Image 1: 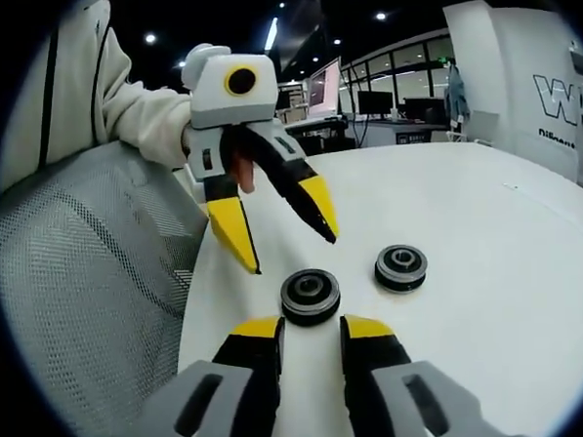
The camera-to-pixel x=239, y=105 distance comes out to 5.9 inches.
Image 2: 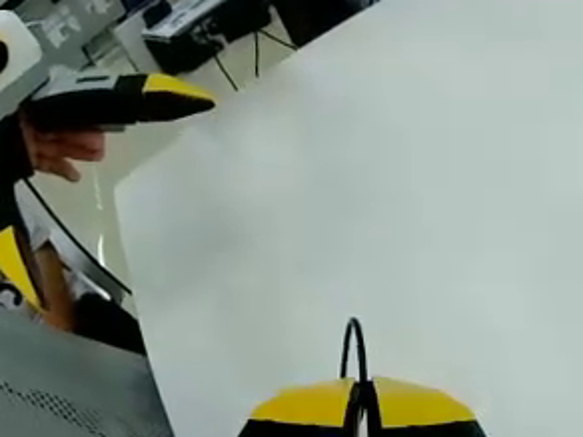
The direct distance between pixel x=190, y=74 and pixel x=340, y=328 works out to 147.2 inches.
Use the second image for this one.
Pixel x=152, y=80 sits 9.8 inches from the camera.
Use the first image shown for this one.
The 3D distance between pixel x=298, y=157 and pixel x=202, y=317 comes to 6.1 inches.
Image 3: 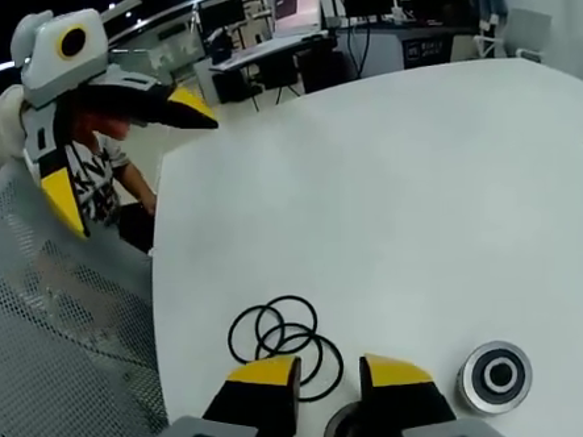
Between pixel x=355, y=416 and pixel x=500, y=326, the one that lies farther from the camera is pixel x=500, y=326.
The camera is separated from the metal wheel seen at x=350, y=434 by 3.9 inches.
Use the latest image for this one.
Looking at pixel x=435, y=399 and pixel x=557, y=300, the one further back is pixel x=557, y=300.
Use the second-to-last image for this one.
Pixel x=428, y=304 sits 7.8 inches from the camera.
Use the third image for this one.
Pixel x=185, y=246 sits 10.5 inches from the camera.
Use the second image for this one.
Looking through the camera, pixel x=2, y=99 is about 8.4 inches away.
